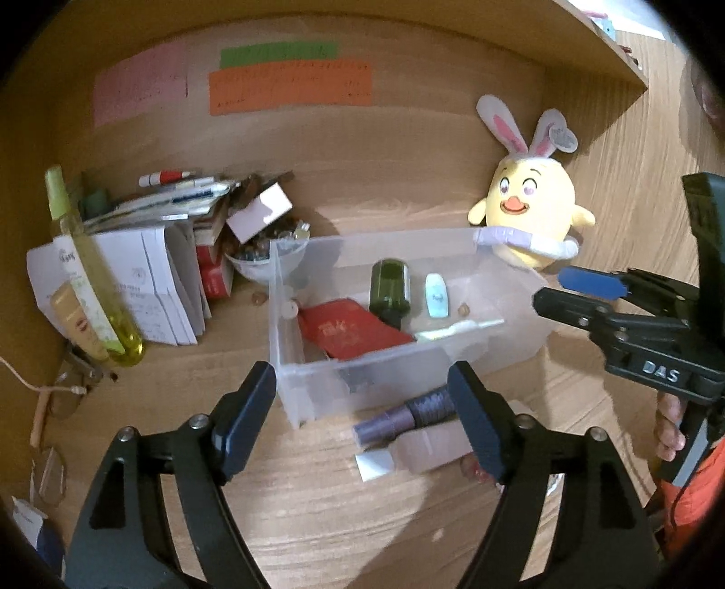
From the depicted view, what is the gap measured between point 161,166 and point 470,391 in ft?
1.316

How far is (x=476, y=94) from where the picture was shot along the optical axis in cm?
32.0

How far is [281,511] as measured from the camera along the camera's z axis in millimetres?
140

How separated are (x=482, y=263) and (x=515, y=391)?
6.81 inches

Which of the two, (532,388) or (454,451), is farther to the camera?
(532,388)

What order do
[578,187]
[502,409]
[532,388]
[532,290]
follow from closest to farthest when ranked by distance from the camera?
[502,409], [532,388], [532,290], [578,187]

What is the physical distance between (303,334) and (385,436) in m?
0.105

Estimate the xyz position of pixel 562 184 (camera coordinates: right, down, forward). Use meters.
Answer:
(0.283, -0.153, 0.296)

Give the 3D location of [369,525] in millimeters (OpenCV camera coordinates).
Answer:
(5, 154, 136)

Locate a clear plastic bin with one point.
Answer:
(281, 345)

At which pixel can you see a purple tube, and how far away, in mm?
(408, 415), 186 mm

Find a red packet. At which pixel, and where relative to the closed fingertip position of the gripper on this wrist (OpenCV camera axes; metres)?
(349, 329), offset (-0.010, -0.006, 0.088)

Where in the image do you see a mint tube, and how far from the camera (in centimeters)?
(436,295), 30.4 centimeters

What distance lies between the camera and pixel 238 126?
0.276 metres

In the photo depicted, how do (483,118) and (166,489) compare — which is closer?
(166,489)

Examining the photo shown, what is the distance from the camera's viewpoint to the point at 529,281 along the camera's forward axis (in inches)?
10.09

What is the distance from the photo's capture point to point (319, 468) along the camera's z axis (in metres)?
0.170

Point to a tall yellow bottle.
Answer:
[95,272]

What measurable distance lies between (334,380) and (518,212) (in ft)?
1.089

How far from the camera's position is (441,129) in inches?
13.73

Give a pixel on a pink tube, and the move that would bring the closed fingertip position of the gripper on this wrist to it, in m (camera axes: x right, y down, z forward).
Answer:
(426, 449), offset (0.046, 0.076, 0.040)

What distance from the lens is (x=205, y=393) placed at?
0.210 metres

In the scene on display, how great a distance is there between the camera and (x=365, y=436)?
0.179 m
